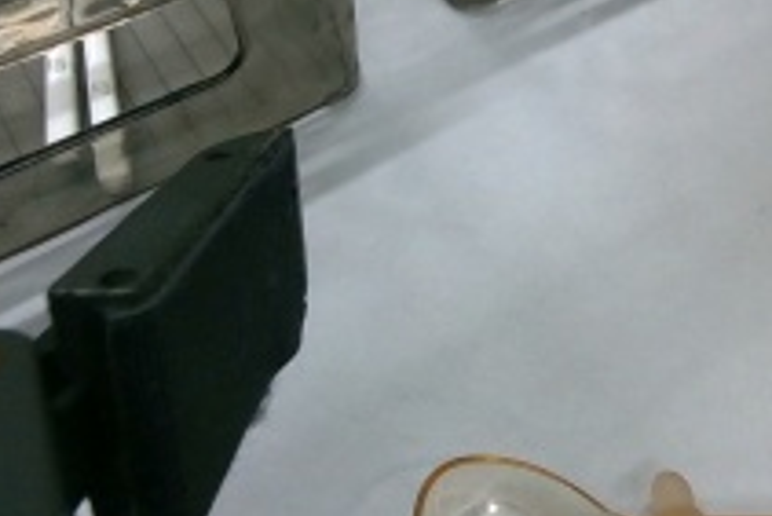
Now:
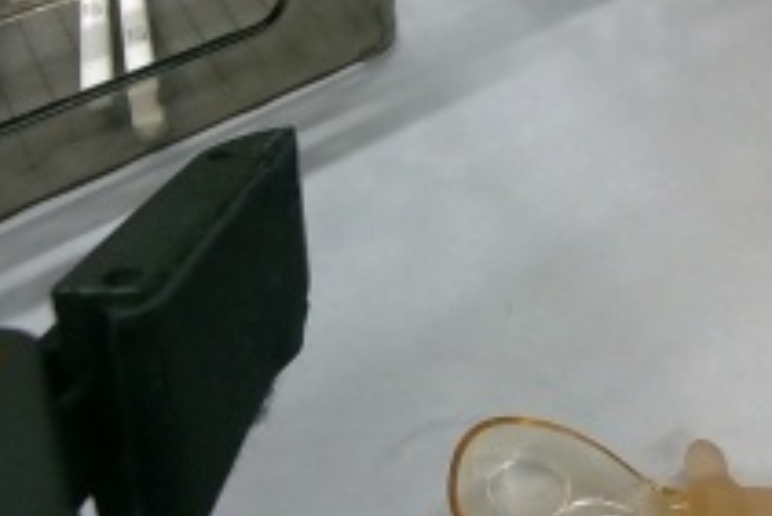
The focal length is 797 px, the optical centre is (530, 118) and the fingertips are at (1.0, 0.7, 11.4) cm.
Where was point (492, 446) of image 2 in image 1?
[457, 486]
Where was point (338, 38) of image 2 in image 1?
[303, 83]
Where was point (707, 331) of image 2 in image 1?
[673, 361]
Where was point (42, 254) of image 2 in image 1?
[9, 309]
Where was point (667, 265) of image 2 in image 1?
[632, 296]
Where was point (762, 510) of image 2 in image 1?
out of view
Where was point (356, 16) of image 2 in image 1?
[321, 61]
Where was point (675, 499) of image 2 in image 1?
out of view
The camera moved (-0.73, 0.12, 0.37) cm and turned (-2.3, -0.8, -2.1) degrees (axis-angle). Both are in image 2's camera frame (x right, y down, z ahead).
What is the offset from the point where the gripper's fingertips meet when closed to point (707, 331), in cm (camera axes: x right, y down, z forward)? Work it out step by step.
Match in image 1: (673, 361)
Lens distortion: small
Without the rotation = (673, 361) rotated by (2.3, 0.8, 2.1) degrees = (674, 332)
Disparity in x = 674 - 707 = -33 px
Pixels from centre = 674 - 530 = 144 px
Depth = (focal length · move right - pixels from centre · move ahead) / disparity = (797 · (-0.73) - 144 · 0.37) / (-33) = (-581.81 - 53.28) / (-33) = -635.09 / (-33) = 19.2 cm
Right of the camera = (x - centre x) · depth / focal length = (707 - 530) · 19.2 / 797 = 4.3 cm
Down from the camera = (y - centre y) · depth / focal length = (331 - 118) · 19.2 / 797 = 5.1 cm
From the fingertips = (right, down, depth) - fingertips = (4.3, 5.1, 19.2) - (1.0, 0.7, 11.4) = (3.3, 4.4, 7.8) cm
Would closing now pinch that exact spot? no
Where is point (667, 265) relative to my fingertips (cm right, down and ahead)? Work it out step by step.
Match in image 1: (632, 296)
Lens distortion: small
Without the rotation = (632, 296) rotated by (2.3, 0.8, 2.1) degrees = (636, 267)
Disparity in x = 636 - 667 = -31 px
Pixels from centre = 636 - 530 = 106 px
Depth = (focal length · move right - pixels from centre · move ahead) / disparity = (797 · (-0.73) - 106 · 0.37) / (-31) = (-581.81 - 39.22) / (-31) = -621.03 / (-31) = 20.0 cm
Right of the camera = (x - centre x) · depth / focal length = (667 - 530) · 20.0 / 797 = 3.4 cm
Down from the camera = (y - centre y) · depth / focal length = (265 - 118) · 20.0 / 797 = 3.7 cm
From the fingertips = (right, down, depth) - fingertips = (3.4, 3.7, 20.0) - (1.0, 0.7, 11.4) = (2.4, 3.0, 8.6) cm
Would closing now pinch that exact spot? no
